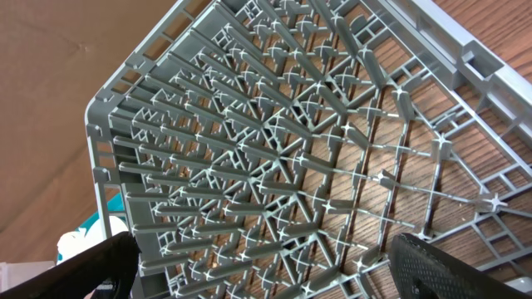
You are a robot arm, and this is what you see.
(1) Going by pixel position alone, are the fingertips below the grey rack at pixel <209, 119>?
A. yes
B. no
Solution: A
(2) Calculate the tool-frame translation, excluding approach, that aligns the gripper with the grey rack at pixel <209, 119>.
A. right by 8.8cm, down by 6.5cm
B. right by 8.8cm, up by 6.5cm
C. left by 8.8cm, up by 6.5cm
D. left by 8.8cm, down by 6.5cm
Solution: D
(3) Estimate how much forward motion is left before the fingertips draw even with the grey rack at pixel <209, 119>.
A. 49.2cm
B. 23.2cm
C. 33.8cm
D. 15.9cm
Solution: C
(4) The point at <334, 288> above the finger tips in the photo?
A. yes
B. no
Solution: B
